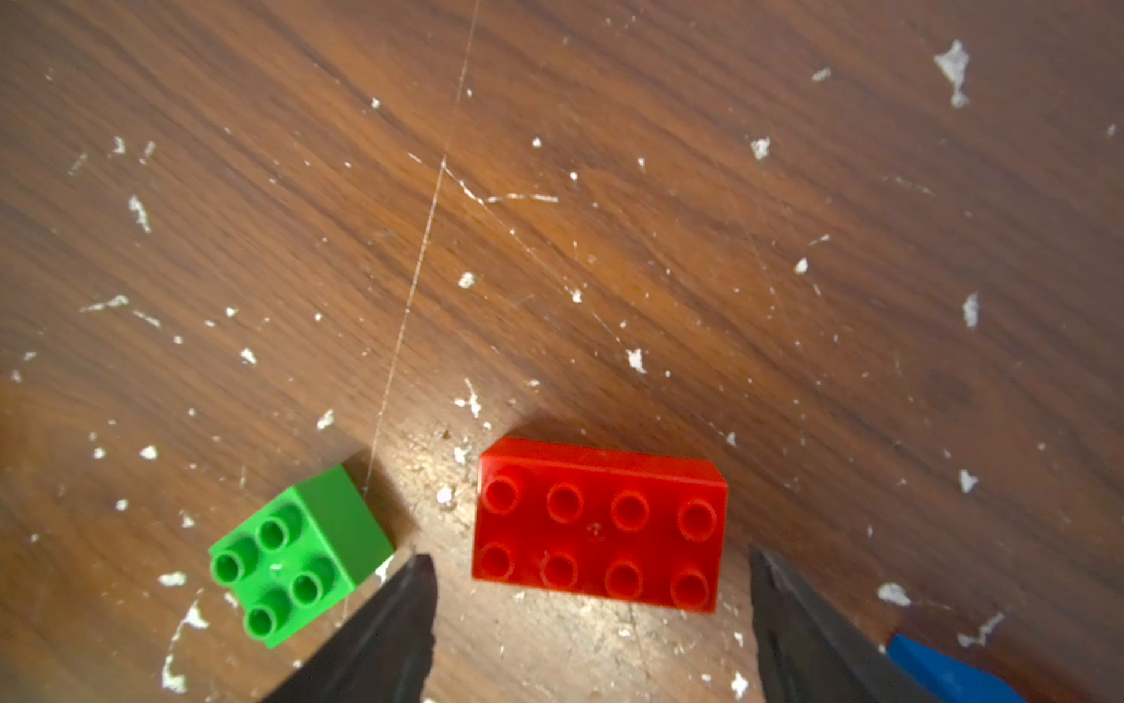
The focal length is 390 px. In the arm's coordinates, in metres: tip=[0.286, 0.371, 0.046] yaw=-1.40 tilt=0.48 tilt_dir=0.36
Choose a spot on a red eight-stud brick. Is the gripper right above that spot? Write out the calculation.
Red eight-stud brick: at (599, 526)
Spot straight below the gripper: (585, 568)
Offset right in the picture ≈ 0.004 m
Offset up in the picture ≈ 0.010 m
Picture right, in the arm's axes = (cos(yaw), sin(yaw)) = (cos(-1.40), sin(-1.40)) = (0.170, -0.985)
Picture up, in the arm's axes = (-sin(yaw), cos(yaw)) = (0.985, 0.170)
Move = offset right × picture right + offset up × picture up = 0.004 × (0.170, -0.985) + 0.010 × (0.985, 0.170) = (0.011, -0.002) m
New position = tip + move = (0.286, 0.371) + (0.011, -0.002) = (0.297, 0.369) m
Length of the move = √(0.011² + (-0.002)²) = 0.011 m
Lined up (within 0.02 m)? 0.011 < 0.02, so yes
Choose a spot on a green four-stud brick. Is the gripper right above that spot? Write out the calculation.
Green four-stud brick: at (301, 558)
Spot straight below the gripper: (585, 568)
Offset right in the picture ≈ -0.077 m
Offset up in the picture ≈ -0.001 m
Picture right, in the arm's axes = (cos(yaw), sin(yaw)) = (cos(-1.40), sin(-1.40)) = (0.170, -0.985)
Picture up, in the arm's axes = (-sin(yaw), cos(yaw)) = (0.985, 0.170)
Move = offset right × picture right + offset up × picture up = -0.077 × (0.170, -0.985) + (-0.001) × (0.985, 0.170) = (-0.014, 0.076) m
New position = tip + move = (0.286, 0.371) + (-0.014, 0.076) = (0.272, 0.447) m
Length of the move = √((-0.014)² + 0.076²) = 0.077 m
Lined up (within 0.02 m)? 0.077 ≥ 0.02, so no
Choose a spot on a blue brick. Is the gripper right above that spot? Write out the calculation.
Blue brick: at (949, 672)
Spot straight below the gripper: (585, 568)
Offset right in the picture ≈ 0.097 m
Offset up in the picture ≈ -0.029 m
Picture right, in the arm's axes = (cos(yaw), sin(yaw)) = (cos(-1.40), sin(-1.40)) = (0.170, -0.985)
Picture up, in the arm's axes = (-sin(yaw), cos(yaw)) = (0.985, 0.170)
Move = offset right × picture right + offset up × picture up = 0.097 × (0.170, -0.985) + (-0.029) × (0.985, 0.170) = (-0.012, -0.100) m
New position = tip + move = (0.286, 0.371) + (-0.012, -0.100) = (0.274, 0.271) m
Length of the move = √((-0.012)² + (-0.100)²) = 0.101 m
Lined up (within 0.02 m)? 0.101 ≥ 0.02, so no
